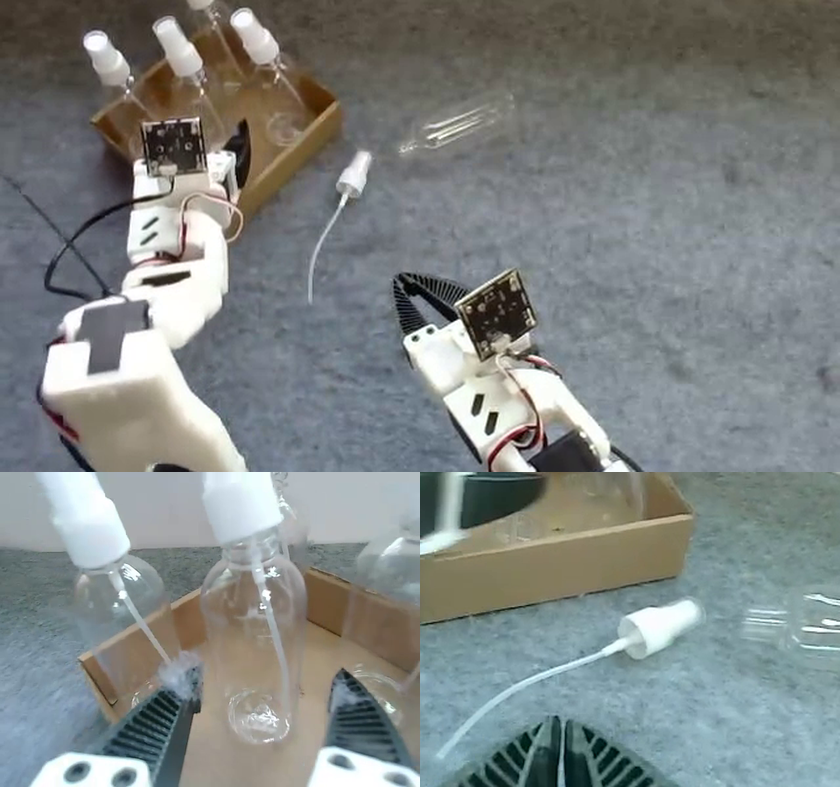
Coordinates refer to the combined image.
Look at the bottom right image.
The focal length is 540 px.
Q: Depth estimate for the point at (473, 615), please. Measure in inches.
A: 11.2 inches
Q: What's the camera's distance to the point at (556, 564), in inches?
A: 10.9 inches
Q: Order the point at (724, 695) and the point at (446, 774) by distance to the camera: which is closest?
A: the point at (446, 774)
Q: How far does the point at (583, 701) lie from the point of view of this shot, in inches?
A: 9.7 inches
